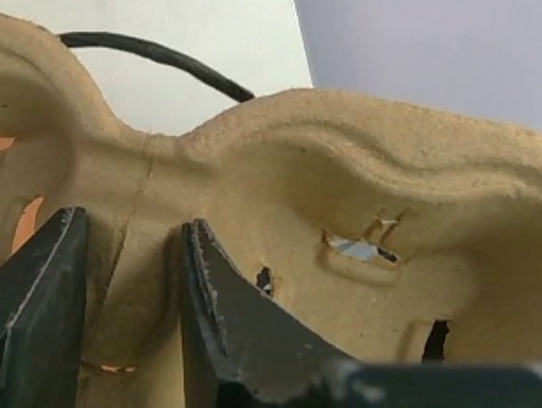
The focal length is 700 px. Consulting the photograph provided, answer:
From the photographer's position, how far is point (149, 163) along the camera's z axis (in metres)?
0.142

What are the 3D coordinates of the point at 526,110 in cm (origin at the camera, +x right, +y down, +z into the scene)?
(25.0, -9.4, 72.9)

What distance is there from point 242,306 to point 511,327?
94 mm

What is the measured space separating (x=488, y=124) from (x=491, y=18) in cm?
62.6

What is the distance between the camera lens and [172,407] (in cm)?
15.1

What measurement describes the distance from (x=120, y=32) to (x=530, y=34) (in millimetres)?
394

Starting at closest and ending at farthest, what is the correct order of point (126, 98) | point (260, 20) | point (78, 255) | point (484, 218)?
1. point (78, 255)
2. point (484, 218)
3. point (126, 98)
4. point (260, 20)

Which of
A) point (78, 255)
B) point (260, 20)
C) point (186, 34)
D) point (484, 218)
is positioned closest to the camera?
point (78, 255)

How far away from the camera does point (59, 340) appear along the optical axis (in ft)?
0.362

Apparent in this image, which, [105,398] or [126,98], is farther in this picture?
[126,98]

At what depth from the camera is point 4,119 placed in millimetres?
159

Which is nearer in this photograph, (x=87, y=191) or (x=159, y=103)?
(x=87, y=191)

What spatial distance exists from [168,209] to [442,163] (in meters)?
0.055

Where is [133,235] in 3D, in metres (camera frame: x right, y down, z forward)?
(-0.029, 0.007, 0.143)

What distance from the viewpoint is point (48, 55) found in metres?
0.138

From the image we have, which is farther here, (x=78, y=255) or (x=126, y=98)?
(x=126, y=98)

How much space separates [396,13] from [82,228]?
2.277 feet

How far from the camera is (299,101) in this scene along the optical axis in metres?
0.142

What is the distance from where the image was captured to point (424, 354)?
181 millimetres

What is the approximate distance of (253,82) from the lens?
715 millimetres

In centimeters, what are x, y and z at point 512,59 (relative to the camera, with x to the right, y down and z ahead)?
(23.5, -14.4, 71.9)

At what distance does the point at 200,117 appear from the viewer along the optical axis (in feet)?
2.146

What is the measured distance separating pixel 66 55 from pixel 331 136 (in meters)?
0.057
